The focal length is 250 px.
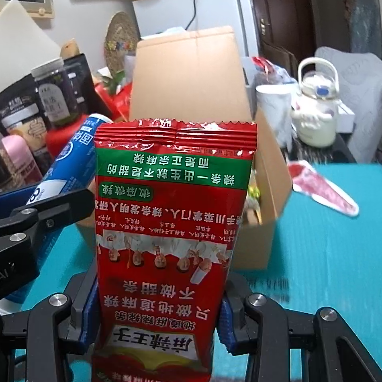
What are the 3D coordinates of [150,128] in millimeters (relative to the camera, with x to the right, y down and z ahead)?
(-13, -21, 80)

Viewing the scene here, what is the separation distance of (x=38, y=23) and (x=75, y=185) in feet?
2.23

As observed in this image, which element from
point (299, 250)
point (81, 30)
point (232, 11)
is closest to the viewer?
point (299, 250)

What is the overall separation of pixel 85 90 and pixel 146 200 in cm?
43.7

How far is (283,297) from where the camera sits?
0.25 m

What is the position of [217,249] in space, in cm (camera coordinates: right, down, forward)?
(0.9, 1.9, 8.0)

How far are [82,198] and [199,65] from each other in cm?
41.6

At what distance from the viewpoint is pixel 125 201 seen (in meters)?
0.08

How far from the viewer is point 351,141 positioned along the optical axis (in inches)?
21.70

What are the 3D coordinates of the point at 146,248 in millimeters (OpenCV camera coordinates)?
(-15, 19, 81)

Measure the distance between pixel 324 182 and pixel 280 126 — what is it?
0.17m

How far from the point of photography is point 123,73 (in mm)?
669

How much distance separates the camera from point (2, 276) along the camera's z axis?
6.2 centimetres

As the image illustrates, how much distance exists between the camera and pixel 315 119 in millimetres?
447

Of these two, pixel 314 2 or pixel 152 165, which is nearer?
pixel 152 165

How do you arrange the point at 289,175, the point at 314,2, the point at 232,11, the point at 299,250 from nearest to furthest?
the point at 289,175 → the point at 299,250 → the point at 232,11 → the point at 314,2

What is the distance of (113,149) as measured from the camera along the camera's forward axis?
80mm

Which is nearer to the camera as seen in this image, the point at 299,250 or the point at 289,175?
the point at 289,175

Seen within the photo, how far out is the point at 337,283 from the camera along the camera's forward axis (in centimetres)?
24.9

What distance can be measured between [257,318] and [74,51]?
508mm

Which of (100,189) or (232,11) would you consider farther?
(232,11)

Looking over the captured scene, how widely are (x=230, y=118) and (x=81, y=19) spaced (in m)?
0.69

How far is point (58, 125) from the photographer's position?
14.11 inches
